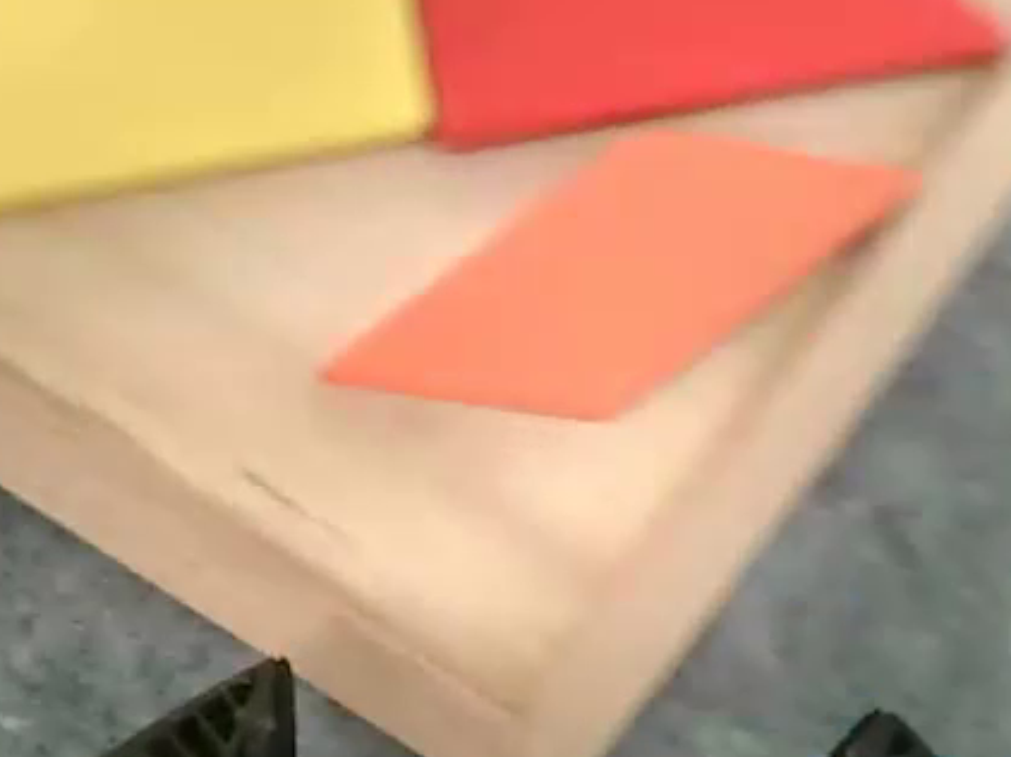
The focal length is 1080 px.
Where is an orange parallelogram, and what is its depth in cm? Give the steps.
Pixel: (624, 264)
Endpoints: (559, 190), (688, 366)
Span in pixels = sqrt((688 - 559)^2 + (366 - 190)^2) = 218 px
Actual span ≈ 2.7 cm
Depth = focal length * actual span / span in pixels = 1080 * 2.7 / 218 = 13.4 cm
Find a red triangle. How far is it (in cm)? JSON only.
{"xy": [660, 22], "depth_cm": 12.2}
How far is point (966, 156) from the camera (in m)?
0.128
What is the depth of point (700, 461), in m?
0.137
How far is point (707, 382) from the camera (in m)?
0.136
